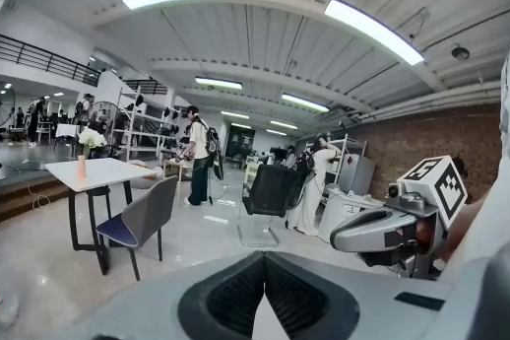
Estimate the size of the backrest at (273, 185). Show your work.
True span ≈ 55.1 cm
Endpoints: (265, 211), (280, 166)
Span in the image = √((280 − 265)² + (211 − 166)²) = 47 px
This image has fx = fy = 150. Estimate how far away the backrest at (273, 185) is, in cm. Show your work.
Depth = focal length × true span ÷ span in the image = 150 × 55.1 ÷ 47 = 175.9 cm
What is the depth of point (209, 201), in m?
2.679
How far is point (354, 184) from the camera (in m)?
2.905
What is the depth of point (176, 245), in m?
1.334
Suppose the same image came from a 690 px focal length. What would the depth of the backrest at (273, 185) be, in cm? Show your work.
Depth = focal length × true span ÷ span in the image = 690 × 55.1 ÷ 47 = 808.9 cm
